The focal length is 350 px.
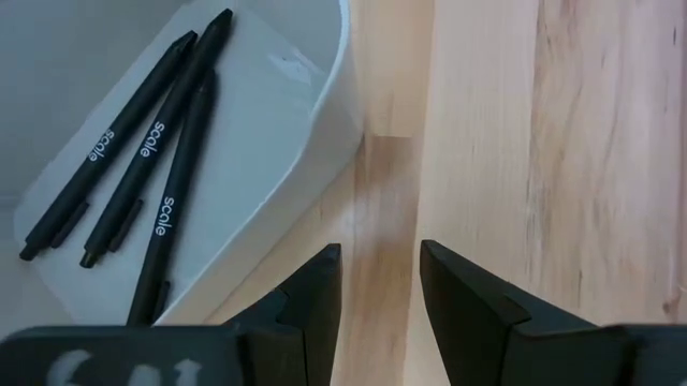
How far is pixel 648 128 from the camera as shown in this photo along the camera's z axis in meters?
0.133

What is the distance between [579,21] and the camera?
0.141 m

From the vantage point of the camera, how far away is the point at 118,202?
0.539ft

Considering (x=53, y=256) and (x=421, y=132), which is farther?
(x=53, y=256)

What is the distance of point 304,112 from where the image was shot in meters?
0.157

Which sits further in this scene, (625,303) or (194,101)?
(194,101)

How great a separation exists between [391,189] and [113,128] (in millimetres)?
136

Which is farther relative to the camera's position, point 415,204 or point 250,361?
point 415,204

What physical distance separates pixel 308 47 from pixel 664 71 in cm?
14.3

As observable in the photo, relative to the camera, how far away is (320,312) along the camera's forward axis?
0.070 m

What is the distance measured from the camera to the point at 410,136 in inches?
5.89

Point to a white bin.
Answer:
(311,139)

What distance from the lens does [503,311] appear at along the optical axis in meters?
0.062

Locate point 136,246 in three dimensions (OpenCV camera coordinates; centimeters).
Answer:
(-10.2, 2.4, 16.8)

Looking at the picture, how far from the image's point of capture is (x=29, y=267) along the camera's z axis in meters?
0.173

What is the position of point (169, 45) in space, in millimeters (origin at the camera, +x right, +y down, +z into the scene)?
(-88, -75, 171)

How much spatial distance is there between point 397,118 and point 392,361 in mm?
103

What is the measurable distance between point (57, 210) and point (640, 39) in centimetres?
27.0
